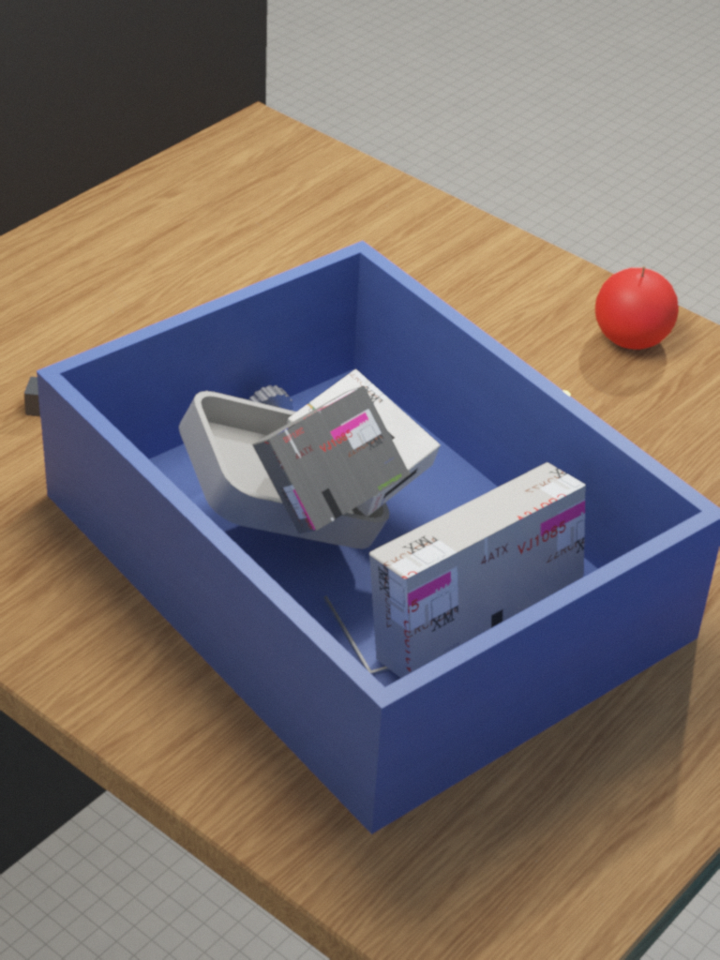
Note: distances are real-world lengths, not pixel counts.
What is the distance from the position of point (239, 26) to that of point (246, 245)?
0.257m

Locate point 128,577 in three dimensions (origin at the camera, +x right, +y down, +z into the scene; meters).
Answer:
(-0.168, 0.071, 1.343)

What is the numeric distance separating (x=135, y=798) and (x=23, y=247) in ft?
2.081

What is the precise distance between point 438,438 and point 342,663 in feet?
1.271

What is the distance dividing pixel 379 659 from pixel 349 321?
0.336m

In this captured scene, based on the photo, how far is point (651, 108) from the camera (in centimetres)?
362.6

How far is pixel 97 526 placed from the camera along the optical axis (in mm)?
1354

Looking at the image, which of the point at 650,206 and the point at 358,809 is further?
the point at 650,206

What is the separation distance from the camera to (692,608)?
1296 mm

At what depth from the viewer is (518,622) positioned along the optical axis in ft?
3.813

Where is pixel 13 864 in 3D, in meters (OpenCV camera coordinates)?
(-0.411, 0.457, 2.190)

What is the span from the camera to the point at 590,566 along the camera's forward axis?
1375 mm

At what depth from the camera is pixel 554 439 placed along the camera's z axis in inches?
53.34

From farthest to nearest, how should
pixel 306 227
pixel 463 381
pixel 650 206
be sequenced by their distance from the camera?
pixel 650 206 > pixel 306 227 > pixel 463 381

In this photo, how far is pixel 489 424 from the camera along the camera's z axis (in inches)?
55.68

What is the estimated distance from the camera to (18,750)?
208.5 centimetres

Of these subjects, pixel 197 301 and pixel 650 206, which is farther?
pixel 650 206
